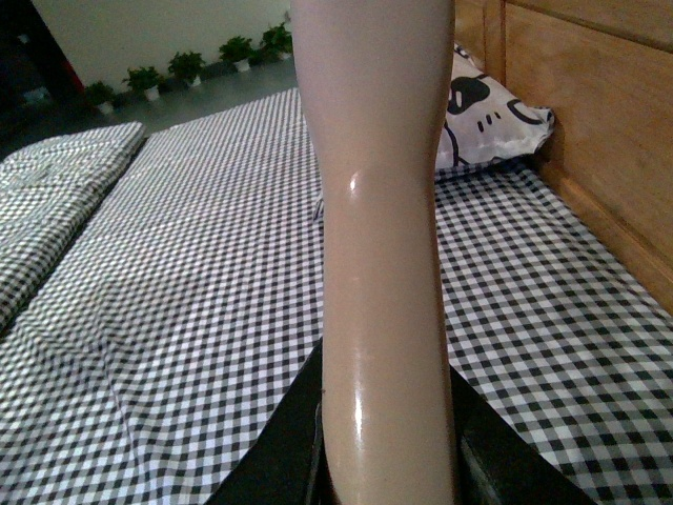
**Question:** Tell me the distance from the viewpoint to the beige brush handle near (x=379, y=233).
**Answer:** approx. 8.3 centimeters

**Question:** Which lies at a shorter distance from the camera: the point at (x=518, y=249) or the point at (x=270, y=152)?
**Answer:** the point at (x=518, y=249)

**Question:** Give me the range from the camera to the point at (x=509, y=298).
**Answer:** approx. 52.5 centimeters

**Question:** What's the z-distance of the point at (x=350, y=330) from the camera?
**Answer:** approx. 7.6 centimeters

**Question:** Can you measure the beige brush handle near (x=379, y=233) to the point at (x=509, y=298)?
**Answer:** approx. 49.2 centimeters

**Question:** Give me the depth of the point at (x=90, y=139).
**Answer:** approx. 141.1 centimeters

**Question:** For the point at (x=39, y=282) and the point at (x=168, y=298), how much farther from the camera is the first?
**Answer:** approx. 14.1 centimeters

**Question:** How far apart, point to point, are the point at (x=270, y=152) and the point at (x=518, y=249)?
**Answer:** approx. 72.1 centimeters

